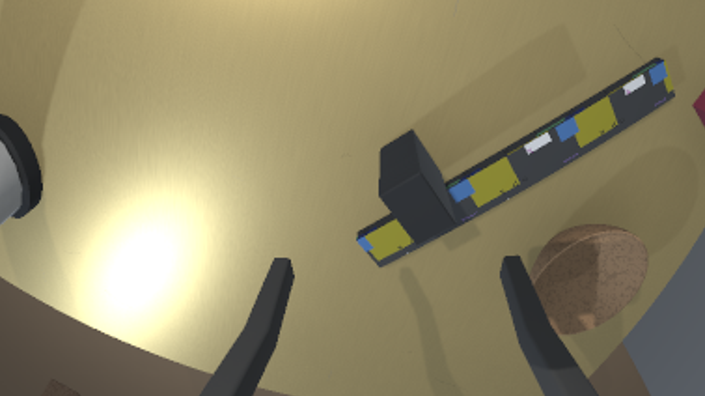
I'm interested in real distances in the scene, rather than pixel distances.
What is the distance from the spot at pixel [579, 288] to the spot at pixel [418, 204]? Roughly 6.8 in.
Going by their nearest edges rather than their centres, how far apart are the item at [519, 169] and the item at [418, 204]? Roughly 0.3 in.
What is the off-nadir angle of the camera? Roughly 30°.
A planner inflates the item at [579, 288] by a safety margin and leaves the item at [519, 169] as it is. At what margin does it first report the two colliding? Roughly 1.5 in.
